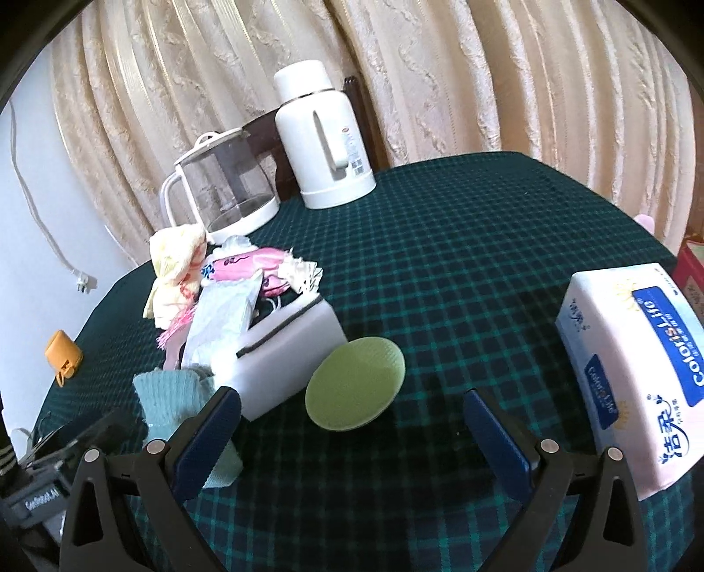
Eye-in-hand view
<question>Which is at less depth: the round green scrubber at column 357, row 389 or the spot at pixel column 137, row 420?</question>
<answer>The round green scrubber at column 357, row 389</answer>
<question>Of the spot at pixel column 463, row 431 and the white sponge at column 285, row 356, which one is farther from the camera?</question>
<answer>The white sponge at column 285, row 356</answer>
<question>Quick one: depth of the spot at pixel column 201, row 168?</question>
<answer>351 mm</answer>
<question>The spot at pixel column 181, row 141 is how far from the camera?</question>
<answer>457 mm</answer>
